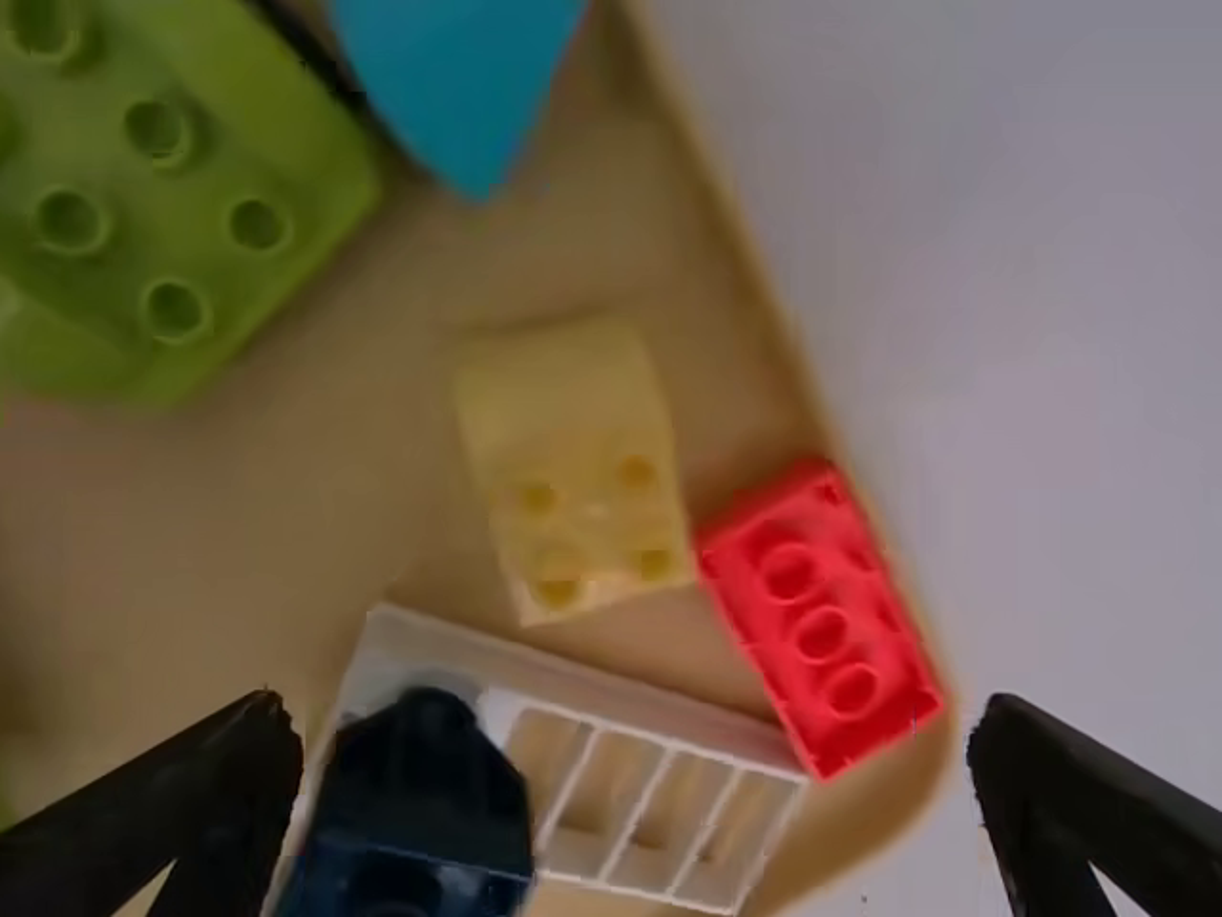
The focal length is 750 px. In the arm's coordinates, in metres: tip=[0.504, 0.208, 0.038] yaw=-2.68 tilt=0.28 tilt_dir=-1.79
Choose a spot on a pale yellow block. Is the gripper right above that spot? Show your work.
Pale yellow block: at (575, 470)
Spot straight below the gripper: (589, 603)
Gap right in the image ≈ -0.001 m
Gap up in the image ≈ 0.024 m
Image right, in the arm's axes = (cos(yaw), sin(yaw)) = (cos(-2.68), sin(-2.68)) = (-0.895, -0.445)
Image up, in the arm's axes = (-sin(yaw), cos(yaw)) = (0.445, -0.895)
Move = gap right × image right + gap up × image up = -0.001 × (-0.895, -0.445) + 0.024 × (0.445, -0.895) = (0.012, -0.021) m
Goal = tip + move = (0.504, 0.208) + (0.012, -0.021) = (0.516, 0.187) m
Distance to move = √(0.012² + (-0.021)²) = 0.024 m
Lined up (within 0.02 m)? 0.024 ≥ 0.02, so no
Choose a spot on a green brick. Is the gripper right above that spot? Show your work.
Green brick: at (163, 213)
Spot straight below the gripper: (589, 603)
Gap right in the image ≈ -0.060 m
Gap up in the image ≈ 0.067 m
Image right, in the arm's axes = (cos(yaw), sin(yaw)) = (cos(-2.68), sin(-2.68)) = (-0.895, -0.445)
Image up, in the arm's axes = (-sin(yaw), cos(yaw)) = (0.445, -0.895)
Move = gap right × image right + gap up × image up = -0.060 × (-0.895, -0.445) + 0.067 × (0.445, -0.895) = (0.084, -0.033) m
Goal = tip + move = (0.504, 0.208) + (0.084, -0.033) = (0.588, 0.175) m
Distance to move = √(0.084² + (-0.033)²) = 0.090 m
Lined up (within 0.02 m)? 0.090 ≥ 0.02, so no
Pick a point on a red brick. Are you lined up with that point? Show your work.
Red brick: at (821, 618)
Spot straight below the gripper: (589, 603)
Gap right in the image ≈ 0.051 m
Gap up in the image ≈ -0.013 m
Image right, in the arm's axes = (cos(yaw), sin(yaw)) = (cos(-2.68), sin(-2.68)) = (-0.895, -0.445)
Image up, in the arm's axes = (-sin(yaw), cos(yaw)) = (0.445, -0.895)
Move = gap right × image right + gap up × image up = 0.051 × (-0.895, -0.445) + (-0.013) × (0.445, -0.895) = (-0.051, -0.011) m
Goal = tip + move = (0.504, 0.208) + (-0.051, -0.011) = (0.453, 0.197) m
Distance to move = √((-0.051)² + (-0.011)²) = 0.052 m
Lined up (within 0.02 m)? 0.052 ≥ 0.02, so no
